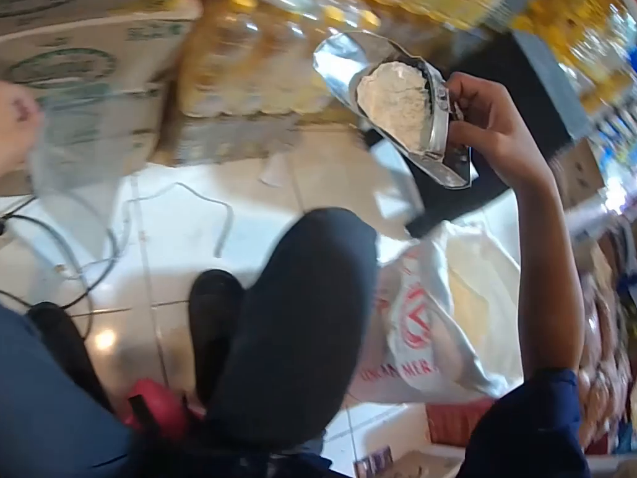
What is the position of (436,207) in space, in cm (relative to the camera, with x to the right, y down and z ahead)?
(35.5, -8.7, 109.3)

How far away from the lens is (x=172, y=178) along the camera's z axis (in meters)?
0.789

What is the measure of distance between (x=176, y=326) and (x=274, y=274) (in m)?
0.374

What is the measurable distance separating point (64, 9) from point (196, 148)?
1.576 feet

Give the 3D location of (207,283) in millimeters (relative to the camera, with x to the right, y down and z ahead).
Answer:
(-226, 94, 756)

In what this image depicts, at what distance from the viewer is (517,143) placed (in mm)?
294

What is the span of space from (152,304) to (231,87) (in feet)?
1.475

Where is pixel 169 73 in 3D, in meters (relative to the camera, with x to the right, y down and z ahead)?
(-0.218, -0.252, 0.505)

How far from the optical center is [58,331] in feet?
1.929

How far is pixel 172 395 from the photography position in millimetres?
572

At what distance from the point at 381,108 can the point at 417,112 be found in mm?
34

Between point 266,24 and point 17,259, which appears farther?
point 17,259

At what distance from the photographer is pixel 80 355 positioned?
1.974 ft

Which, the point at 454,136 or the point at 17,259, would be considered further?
the point at 17,259

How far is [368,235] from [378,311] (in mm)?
258

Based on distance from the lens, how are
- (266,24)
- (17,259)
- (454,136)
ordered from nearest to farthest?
(454,136)
(266,24)
(17,259)

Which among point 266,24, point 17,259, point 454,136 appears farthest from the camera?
point 17,259

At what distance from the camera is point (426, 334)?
534mm

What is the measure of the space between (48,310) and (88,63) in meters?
0.491

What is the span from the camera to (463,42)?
82.9cm

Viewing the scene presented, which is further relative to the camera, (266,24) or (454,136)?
(266,24)

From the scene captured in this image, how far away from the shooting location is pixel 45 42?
31.3 cm

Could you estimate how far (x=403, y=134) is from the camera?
31.8 cm
